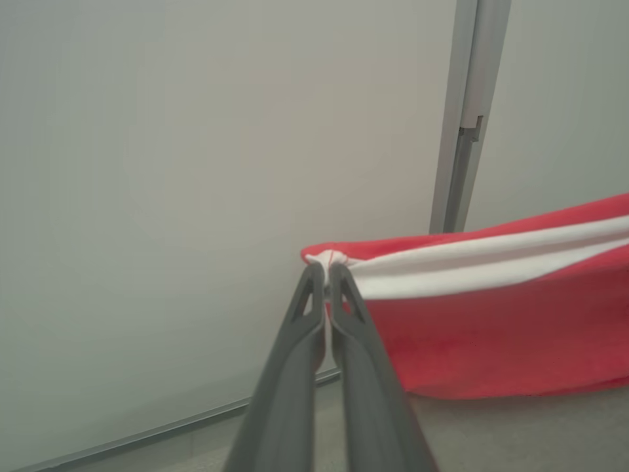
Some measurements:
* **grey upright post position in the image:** x=470, y=118
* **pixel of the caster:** Not in the image.
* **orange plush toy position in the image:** No orange plush toy visible.
